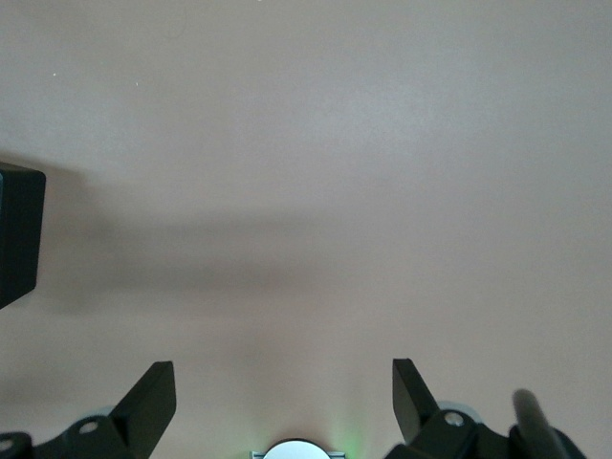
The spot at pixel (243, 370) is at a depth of 0.70 metres.
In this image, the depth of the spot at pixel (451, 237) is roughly 0.64 metres.
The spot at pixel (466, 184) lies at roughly 0.62 metres from the camera.
